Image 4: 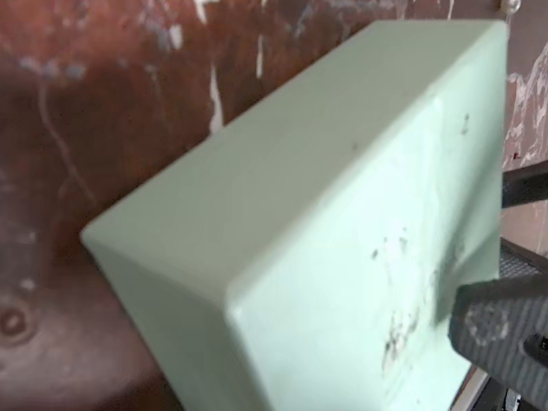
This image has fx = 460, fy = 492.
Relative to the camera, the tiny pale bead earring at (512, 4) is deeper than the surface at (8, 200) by 121 millimetres.
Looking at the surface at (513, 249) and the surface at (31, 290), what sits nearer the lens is the surface at (31, 290).
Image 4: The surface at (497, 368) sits 99 millimetres from the camera.
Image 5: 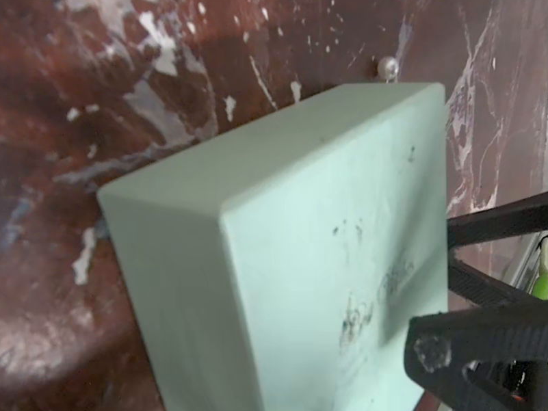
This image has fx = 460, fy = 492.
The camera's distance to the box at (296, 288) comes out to 87 millimetres.
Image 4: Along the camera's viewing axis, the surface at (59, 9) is 68 millimetres out.
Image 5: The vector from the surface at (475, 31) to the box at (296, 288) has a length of 227 millimetres.
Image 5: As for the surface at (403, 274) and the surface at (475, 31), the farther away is the surface at (475, 31).
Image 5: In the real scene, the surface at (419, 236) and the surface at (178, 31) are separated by 81 millimetres, point to point.
